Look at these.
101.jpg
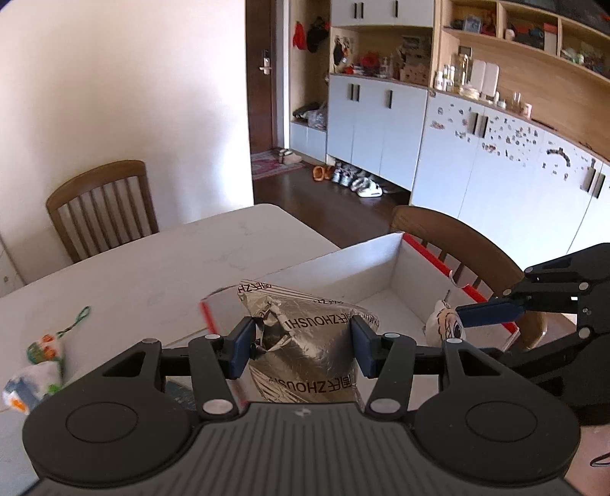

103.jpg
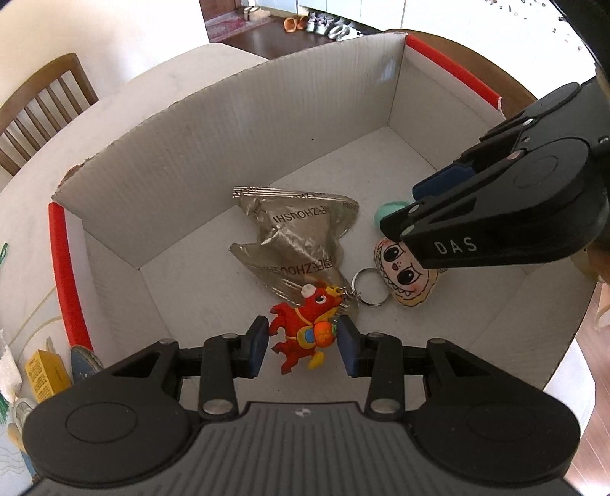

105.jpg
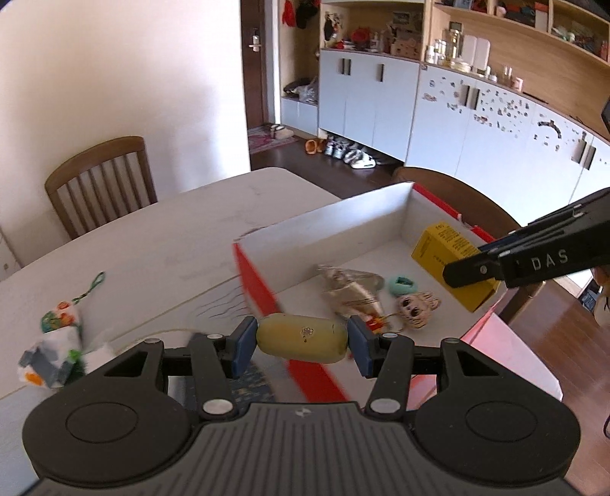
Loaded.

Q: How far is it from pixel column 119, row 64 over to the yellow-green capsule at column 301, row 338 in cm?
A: approx. 120.5 cm
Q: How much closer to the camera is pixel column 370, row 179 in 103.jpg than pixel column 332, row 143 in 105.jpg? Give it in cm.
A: 225.2 cm
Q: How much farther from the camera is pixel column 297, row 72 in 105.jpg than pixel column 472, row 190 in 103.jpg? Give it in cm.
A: 261.0 cm
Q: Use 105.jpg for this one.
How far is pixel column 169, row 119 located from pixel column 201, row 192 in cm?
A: approx. 72.6 cm
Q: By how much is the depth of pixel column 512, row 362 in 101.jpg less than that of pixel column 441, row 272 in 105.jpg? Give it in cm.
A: 8.5 cm
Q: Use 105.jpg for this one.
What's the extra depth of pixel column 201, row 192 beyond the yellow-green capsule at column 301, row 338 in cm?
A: approx. 43.6 cm
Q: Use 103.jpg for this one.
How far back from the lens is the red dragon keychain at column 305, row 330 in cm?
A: approx. 14.9 cm
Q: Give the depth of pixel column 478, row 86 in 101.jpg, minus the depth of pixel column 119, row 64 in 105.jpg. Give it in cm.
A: 68.3 cm
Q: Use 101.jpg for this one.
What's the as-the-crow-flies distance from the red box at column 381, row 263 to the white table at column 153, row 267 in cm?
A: approx. 39.6 cm
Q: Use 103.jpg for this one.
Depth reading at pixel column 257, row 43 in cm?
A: approx. 175.2 cm
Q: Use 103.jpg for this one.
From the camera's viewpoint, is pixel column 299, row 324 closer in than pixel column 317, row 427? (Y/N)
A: N
